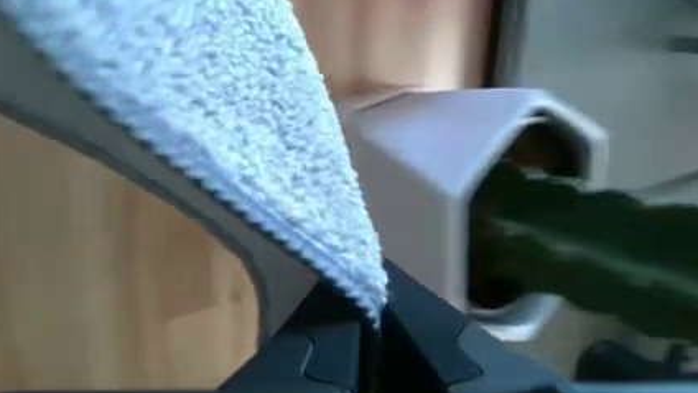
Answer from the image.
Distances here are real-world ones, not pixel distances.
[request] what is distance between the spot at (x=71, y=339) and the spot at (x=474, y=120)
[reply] roughly 25 cm
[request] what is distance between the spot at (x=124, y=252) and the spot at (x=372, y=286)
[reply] roughly 24 cm
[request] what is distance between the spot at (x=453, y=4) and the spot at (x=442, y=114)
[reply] roughly 15 cm
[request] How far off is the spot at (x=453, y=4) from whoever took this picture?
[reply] roughly 41 cm
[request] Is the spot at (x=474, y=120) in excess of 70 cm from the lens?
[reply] no
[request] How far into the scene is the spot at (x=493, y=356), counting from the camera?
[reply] roughly 7 cm
